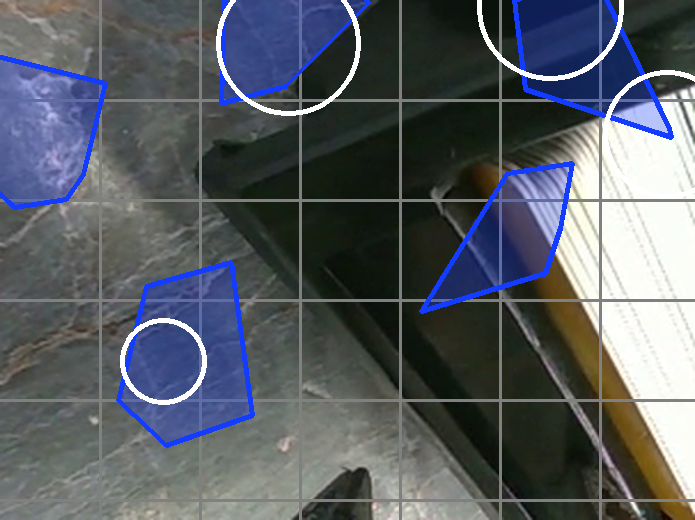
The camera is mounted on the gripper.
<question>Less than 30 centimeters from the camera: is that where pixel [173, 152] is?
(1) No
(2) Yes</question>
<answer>(2)</answer>
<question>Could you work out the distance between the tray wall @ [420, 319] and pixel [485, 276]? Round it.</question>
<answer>1 centimeter</answer>
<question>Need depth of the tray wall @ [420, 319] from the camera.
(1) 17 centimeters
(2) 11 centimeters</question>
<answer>(2)</answer>
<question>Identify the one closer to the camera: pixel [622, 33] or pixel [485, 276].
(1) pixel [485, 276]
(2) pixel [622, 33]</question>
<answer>(2)</answer>
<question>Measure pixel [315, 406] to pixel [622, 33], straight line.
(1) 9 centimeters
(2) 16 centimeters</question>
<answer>(1)</answer>
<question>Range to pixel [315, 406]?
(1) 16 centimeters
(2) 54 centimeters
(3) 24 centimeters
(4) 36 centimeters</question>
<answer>(1)</answer>
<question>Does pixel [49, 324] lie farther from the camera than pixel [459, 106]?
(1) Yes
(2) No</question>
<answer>(1)</answer>
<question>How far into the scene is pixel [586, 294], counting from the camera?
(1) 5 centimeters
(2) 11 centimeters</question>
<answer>(2)</answer>
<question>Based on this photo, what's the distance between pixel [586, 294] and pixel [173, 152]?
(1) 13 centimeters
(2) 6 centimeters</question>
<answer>(2)</answer>
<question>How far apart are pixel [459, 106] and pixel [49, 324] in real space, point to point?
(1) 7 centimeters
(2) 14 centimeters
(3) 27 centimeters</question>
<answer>(1)</answer>
